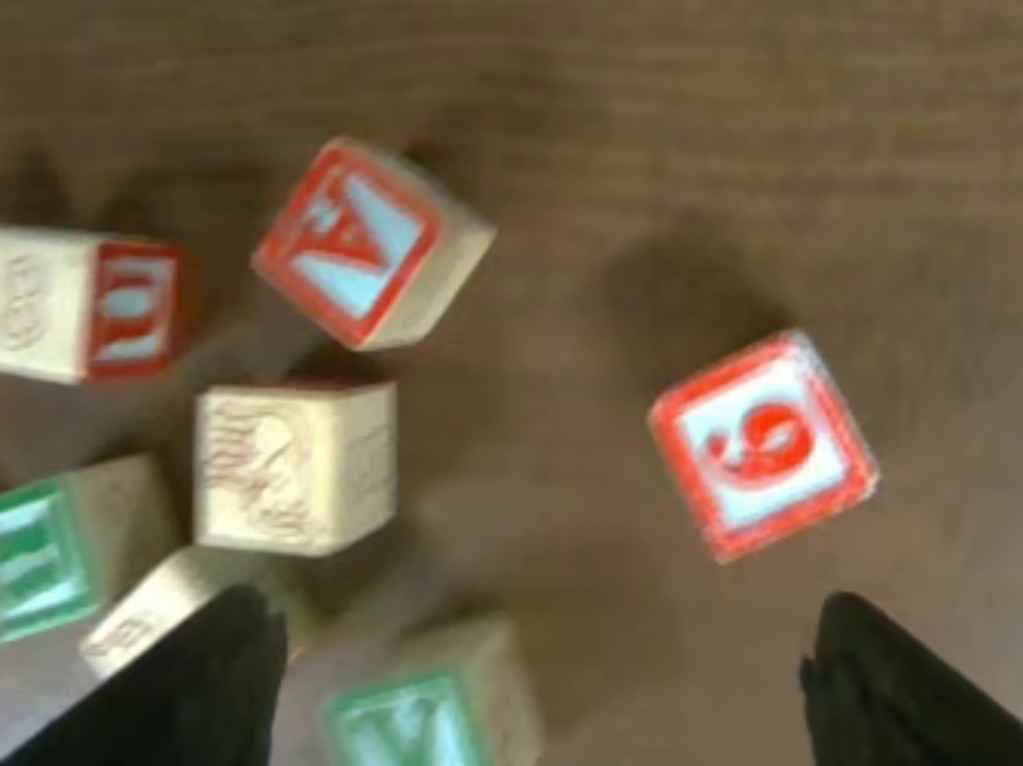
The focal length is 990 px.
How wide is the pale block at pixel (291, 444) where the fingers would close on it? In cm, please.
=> 4.1 centimeters.
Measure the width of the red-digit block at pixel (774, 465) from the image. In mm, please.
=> 31 millimeters.
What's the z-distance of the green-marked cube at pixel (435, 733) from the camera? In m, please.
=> 0.185 meters.
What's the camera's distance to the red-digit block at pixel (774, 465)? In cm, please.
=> 16.9 centimeters.
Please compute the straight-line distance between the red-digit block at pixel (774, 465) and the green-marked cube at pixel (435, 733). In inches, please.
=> 3.2 inches.
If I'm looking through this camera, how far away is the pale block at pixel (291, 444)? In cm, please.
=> 19.4 centimeters.
